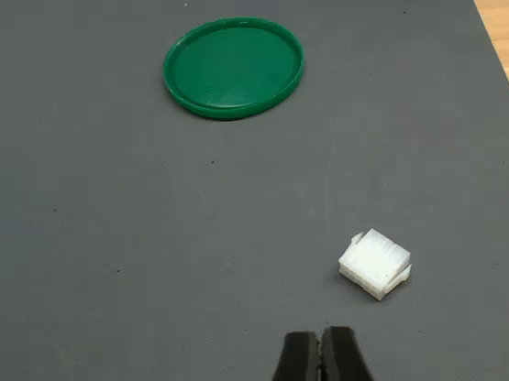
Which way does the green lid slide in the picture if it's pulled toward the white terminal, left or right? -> Right
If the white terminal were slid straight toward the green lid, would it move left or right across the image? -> Left
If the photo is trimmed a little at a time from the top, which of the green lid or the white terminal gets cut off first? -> The green lid
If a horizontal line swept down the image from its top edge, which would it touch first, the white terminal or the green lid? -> The green lid
